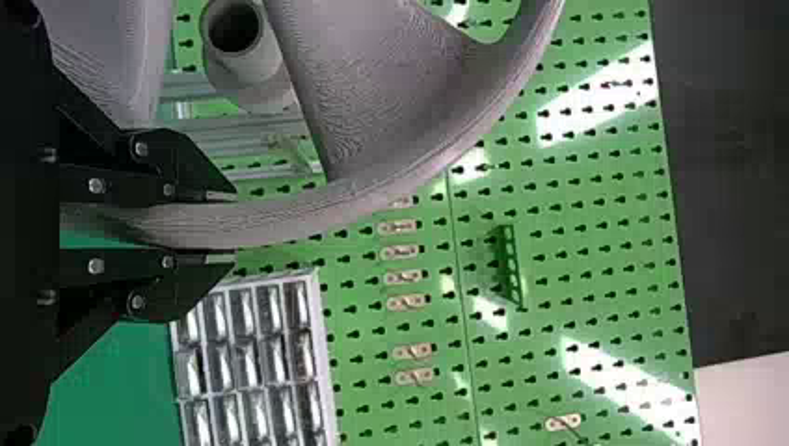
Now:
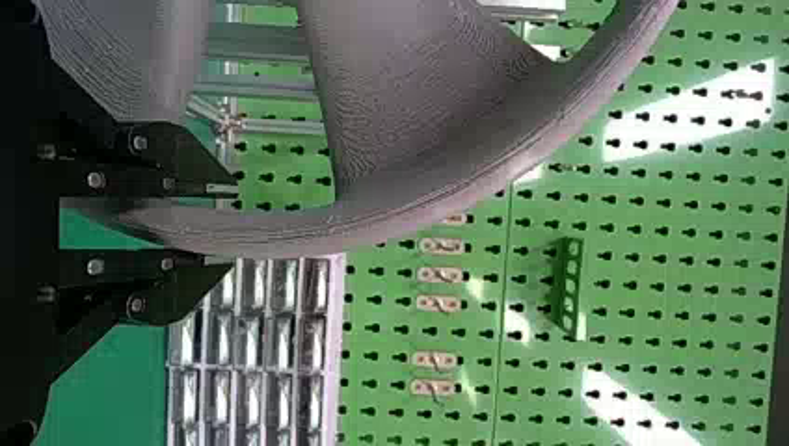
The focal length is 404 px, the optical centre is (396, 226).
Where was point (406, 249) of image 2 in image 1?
[369, 261]
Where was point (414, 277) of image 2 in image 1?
[380, 283]
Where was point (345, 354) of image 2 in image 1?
[333, 362]
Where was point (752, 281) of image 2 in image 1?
[655, 232]
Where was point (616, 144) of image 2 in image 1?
[527, 139]
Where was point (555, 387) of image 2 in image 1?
[518, 353]
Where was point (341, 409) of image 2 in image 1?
[338, 412]
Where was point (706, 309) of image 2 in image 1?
[624, 262]
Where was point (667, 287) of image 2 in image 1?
[590, 250]
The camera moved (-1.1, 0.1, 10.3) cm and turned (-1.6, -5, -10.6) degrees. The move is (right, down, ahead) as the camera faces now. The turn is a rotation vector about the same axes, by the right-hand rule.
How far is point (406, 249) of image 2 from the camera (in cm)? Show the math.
In image 1: (369, 261)
Lens distortion: small
Corrected for the turn = (369, 261) rotated by (1.6, 5, 10.6) degrees = (399, 247)
Shift in x = 399 − 406 = -7 px, too small to triangulate
Depth by eye ≈ 68.7 cm
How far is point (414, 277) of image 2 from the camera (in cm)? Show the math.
In image 1: (380, 283)
Lens distortion: small
Corrected for the turn = (380, 283) rotated by (1.6, 5, 10.6) degrees = (406, 271)
Shift in x = 406 − 414 = -8 px, too small to triangulate
Depth by eye ≈ 69.0 cm
